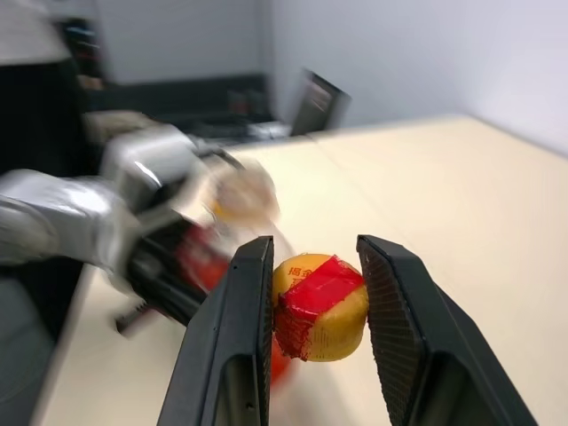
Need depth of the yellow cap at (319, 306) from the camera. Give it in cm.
around 8.3 cm
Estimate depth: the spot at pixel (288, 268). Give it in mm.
around 95 mm
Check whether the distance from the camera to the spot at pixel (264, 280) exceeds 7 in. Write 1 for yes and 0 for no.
0
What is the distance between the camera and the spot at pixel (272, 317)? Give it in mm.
around 85 mm
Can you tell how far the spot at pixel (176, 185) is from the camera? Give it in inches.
around 7.9 in
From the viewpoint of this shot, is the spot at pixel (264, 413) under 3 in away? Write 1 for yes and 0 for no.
1
